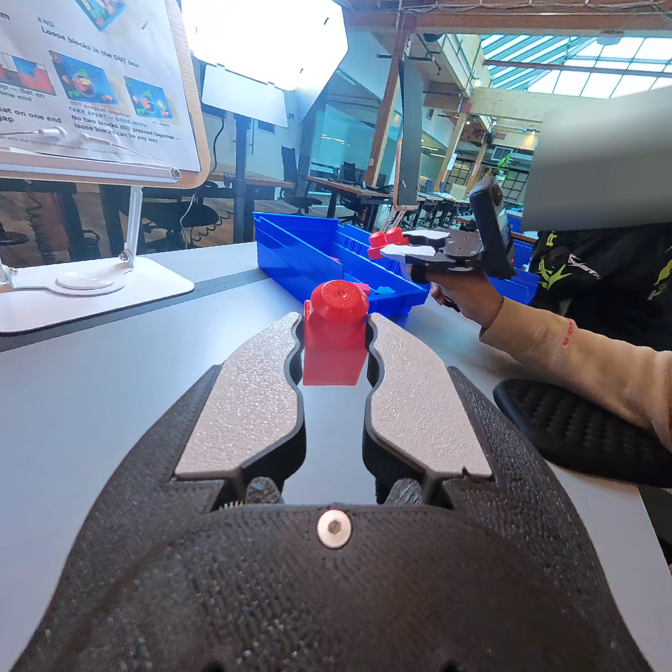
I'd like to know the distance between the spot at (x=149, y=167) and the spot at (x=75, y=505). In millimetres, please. 351 millimetres
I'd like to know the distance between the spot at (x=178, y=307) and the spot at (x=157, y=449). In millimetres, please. 374 millimetres
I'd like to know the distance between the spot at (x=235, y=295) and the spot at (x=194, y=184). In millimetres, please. 166 millimetres
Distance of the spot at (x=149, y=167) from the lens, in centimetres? 33.6 centimetres
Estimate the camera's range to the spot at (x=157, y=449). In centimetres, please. 6.7 centimetres
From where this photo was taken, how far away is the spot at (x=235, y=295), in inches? 17.9 inches
